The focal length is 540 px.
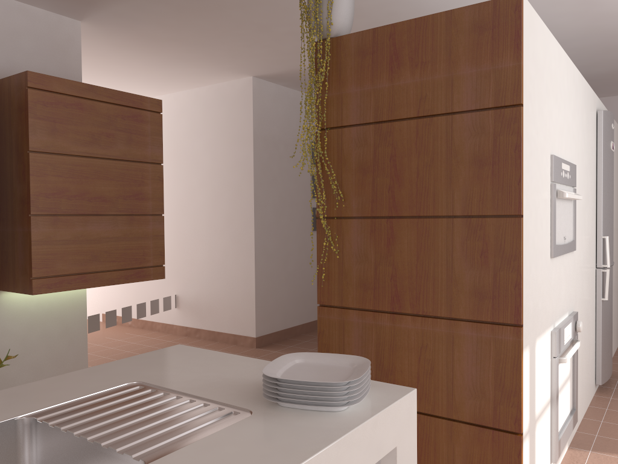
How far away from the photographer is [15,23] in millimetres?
3158

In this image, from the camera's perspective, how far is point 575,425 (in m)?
2.81

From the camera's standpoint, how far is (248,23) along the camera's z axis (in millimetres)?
3560

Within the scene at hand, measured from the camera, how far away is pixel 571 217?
2.76m

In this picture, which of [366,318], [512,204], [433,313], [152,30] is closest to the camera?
[512,204]

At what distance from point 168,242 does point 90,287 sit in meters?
2.47

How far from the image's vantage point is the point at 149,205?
11.5 ft

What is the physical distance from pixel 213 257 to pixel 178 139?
50.4 inches

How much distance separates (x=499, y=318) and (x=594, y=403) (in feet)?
6.44

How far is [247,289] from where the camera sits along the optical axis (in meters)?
5.00

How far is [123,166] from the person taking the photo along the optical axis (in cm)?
334

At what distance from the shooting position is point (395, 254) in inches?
87.8

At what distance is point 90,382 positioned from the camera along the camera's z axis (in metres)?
1.33

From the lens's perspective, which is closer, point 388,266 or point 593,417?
point 388,266

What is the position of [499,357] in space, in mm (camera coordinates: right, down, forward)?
(711, 470, 1998)

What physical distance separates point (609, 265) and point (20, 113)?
3717mm

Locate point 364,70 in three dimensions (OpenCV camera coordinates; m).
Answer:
(0.24, -0.69, 2.29)

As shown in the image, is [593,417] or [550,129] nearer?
[550,129]

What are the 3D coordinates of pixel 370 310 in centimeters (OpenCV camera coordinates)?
(27, 34, 233)

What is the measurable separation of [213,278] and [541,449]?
358 centimetres

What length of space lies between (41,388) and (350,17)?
192 cm

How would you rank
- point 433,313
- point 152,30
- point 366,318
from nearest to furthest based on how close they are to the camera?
1. point 433,313
2. point 366,318
3. point 152,30

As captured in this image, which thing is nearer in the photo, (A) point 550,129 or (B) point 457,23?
(B) point 457,23
